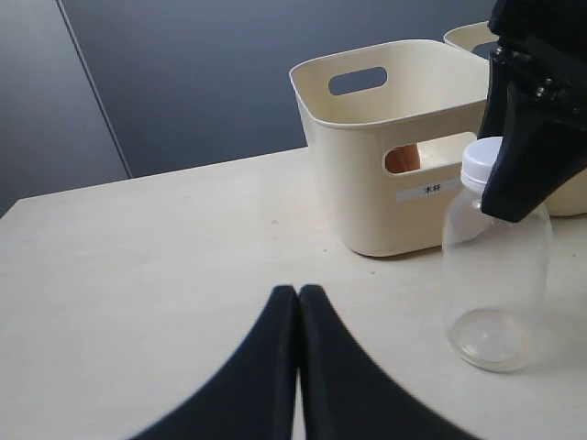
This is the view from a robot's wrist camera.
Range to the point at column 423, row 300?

397 mm

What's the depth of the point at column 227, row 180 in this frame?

674 mm

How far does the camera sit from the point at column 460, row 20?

1020 mm

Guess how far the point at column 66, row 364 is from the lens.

401 mm

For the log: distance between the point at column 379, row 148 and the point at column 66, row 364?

331 mm

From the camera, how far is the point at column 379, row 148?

381 mm

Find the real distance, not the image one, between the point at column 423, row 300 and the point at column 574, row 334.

112 mm

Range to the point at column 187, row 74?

1054 mm

